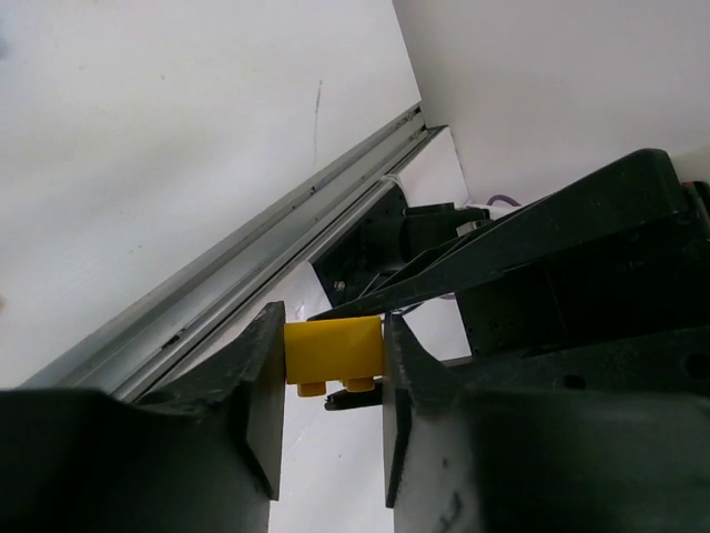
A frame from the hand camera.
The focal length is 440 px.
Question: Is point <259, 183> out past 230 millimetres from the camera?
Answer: Yep.

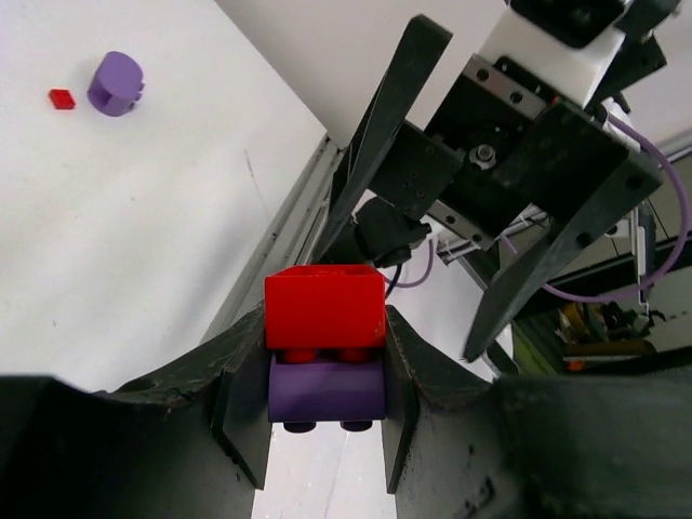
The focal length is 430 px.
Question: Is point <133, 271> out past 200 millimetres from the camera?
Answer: Yep.

